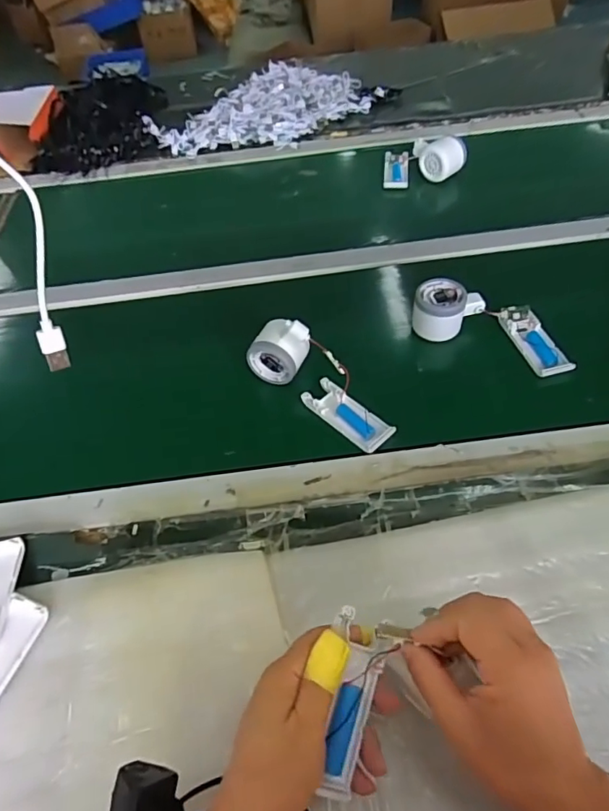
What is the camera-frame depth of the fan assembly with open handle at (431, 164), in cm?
83.2
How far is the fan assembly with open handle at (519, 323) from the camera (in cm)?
59.0
